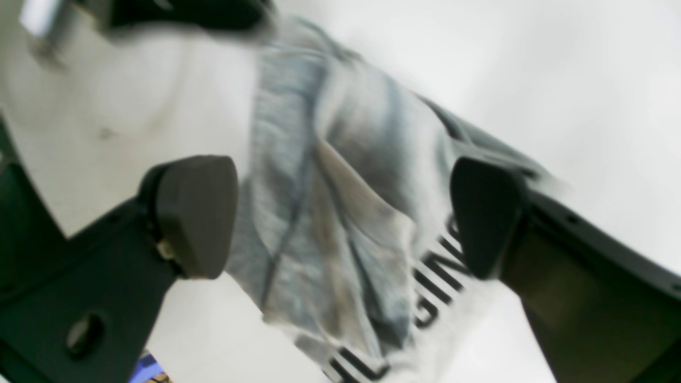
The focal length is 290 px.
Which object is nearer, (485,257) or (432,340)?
(485,257)

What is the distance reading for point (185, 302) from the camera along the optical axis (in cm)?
26.6

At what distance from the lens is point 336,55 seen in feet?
0.89

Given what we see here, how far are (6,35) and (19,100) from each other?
0.09m

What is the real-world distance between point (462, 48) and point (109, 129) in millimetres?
360

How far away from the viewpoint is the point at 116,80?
30.7cm

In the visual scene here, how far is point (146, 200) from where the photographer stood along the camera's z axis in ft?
0.22

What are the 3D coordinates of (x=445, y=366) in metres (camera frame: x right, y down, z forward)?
(0.083, 0.138, 0.230)

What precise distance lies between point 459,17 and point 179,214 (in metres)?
0.31

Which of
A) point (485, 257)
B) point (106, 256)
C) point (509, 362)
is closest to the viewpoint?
point (106, 256)

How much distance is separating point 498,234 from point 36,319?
92mm

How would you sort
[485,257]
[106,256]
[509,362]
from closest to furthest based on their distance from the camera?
[106,256] → [485,257] → [509,362]

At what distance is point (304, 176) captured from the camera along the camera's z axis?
247 millimetres

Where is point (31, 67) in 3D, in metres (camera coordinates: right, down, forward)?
(-0.351, -0.141, 0.323)

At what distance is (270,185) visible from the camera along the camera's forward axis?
0.842ft

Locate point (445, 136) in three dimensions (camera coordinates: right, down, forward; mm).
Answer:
(89, -47, 250)

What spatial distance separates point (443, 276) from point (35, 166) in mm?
427

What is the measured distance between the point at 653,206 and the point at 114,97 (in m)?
0.51

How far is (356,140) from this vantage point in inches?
9.83

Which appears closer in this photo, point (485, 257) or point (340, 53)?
point (485, 257)

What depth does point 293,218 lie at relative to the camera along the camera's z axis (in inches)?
9.65

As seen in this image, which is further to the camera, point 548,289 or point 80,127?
point 80,127

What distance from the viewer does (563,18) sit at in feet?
0.86
